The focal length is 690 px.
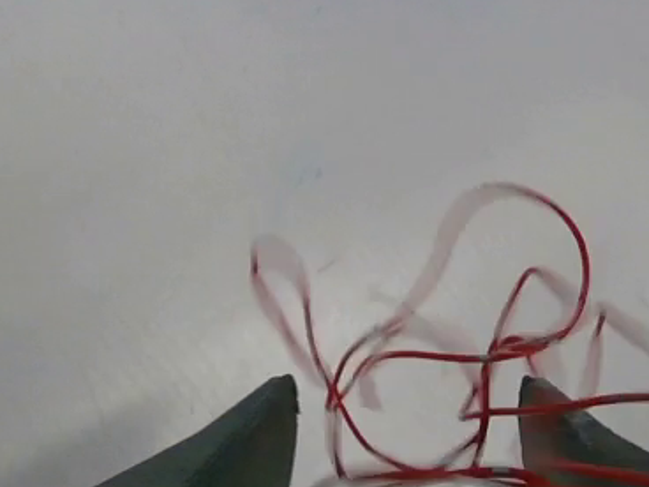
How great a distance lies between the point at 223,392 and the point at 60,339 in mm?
55

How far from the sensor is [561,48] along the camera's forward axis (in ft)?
1.120

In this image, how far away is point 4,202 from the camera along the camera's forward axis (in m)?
0.238

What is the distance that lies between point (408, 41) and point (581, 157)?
3.95 inches

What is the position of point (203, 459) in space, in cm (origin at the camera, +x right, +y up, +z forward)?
(-1.7, -3.0, 9.7)

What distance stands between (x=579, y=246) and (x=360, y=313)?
11.8 cm

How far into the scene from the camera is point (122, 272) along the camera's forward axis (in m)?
0.245

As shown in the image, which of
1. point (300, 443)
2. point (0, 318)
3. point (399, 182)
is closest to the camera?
point (0, 318)

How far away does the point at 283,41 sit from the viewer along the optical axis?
11.35 inches

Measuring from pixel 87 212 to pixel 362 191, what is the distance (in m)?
0.102

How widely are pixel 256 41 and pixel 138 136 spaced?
0.062m

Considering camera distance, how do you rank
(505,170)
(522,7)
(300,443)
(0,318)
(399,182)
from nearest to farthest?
(0,318)
(300,443)
(399,182)
(505,170)
(522,7)

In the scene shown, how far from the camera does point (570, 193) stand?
0.321 m

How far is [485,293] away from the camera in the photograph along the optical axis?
0.292 meters

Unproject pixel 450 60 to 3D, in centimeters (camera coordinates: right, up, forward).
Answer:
(5.7, 8.2, 31.5)

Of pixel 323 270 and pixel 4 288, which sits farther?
pixel 323 270

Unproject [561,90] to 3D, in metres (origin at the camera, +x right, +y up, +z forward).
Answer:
(0.116, 0.075, 0.335)

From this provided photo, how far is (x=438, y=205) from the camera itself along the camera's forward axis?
0.294 meters

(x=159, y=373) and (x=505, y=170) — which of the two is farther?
(x=505, y=170)

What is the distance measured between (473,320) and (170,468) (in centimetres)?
20.9

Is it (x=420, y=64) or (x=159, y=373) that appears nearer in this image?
(x=159, y=373)

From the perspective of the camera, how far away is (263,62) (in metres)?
0.283

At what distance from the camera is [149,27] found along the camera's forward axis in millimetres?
270
